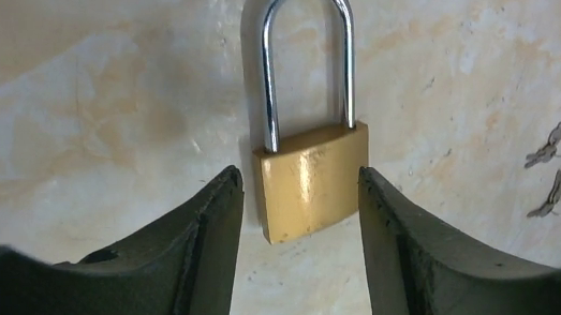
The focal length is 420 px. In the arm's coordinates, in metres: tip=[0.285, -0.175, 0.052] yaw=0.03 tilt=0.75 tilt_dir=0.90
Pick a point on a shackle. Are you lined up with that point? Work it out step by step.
Shackle: pixel (309, 49)
Spot straight below the gripper: (260, 148)
Gap right in the image: about 0.026 m
Gap up in the image: about 0.039 m
Image right, in the arm's axes = (cos(yaw), sin(yaw)) = (cos(0.03), sin(0.03)) = (1.000, 0.030)
Image up, in the arm's axes = (-sin(yaw), cos(yaw)) = (-0.030, 1.000)
Move = gap right * image right + gap up * image up = 0.026 * (1.000, 0.030) + 0.039 * (-0.030, 1.000) = (0.025, 0.040) m
New position = tip + move = (0.285, -0.175) + (0.025, 0.040) = (0.310, -0.135) m
Length of the move = sqrt(0.025^2 + 0.040^2) = 0.047 m
Lined up (within 0.02 m)? 0.047 >= 0.02, so no
